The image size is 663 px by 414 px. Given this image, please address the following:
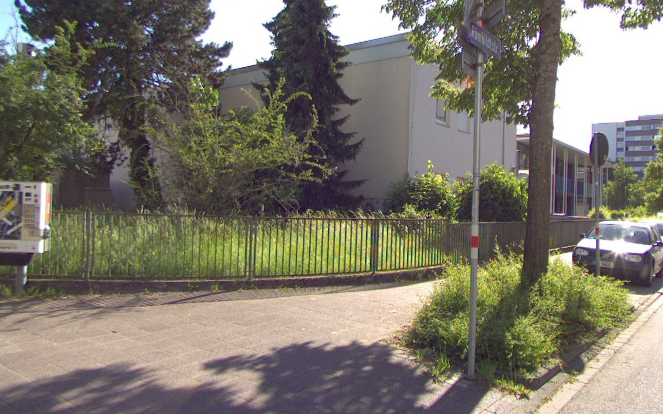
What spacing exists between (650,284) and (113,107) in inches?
876

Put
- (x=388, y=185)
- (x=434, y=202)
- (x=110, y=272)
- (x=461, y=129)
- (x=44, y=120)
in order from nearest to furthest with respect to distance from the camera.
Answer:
(x=110, y=272), (x=44, y=120), (x=434, y=202), (x=388, y=185), (x=461, y=129)

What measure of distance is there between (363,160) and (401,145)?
1.91 m

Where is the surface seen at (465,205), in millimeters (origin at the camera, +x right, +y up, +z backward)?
(4280, 34, -16354)

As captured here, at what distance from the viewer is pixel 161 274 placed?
838cm

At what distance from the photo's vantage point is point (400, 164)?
20345 millimetres

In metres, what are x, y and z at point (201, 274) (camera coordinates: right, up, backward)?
(-2.19, -1.09, -8.60)

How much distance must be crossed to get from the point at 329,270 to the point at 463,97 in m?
3.97

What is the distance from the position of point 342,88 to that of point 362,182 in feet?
11.5

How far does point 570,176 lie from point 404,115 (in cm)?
3274

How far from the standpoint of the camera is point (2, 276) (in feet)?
27.4

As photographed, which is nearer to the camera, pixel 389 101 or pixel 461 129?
pixel 389 101

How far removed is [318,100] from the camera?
17.7 m

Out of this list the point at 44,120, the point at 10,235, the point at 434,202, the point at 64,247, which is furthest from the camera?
the point at 434,202

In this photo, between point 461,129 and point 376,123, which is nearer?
point 376,123

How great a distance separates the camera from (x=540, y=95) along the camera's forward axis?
7.24 meters

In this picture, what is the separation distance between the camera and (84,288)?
26.3 feet

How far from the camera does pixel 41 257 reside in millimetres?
8145

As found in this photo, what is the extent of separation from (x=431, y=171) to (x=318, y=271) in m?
9.75

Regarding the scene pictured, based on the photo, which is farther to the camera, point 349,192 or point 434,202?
point 349,192

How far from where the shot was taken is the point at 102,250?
8.23m

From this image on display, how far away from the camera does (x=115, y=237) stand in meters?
9.29

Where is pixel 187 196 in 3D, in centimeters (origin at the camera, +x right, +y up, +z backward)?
(-306, 22, -1079)
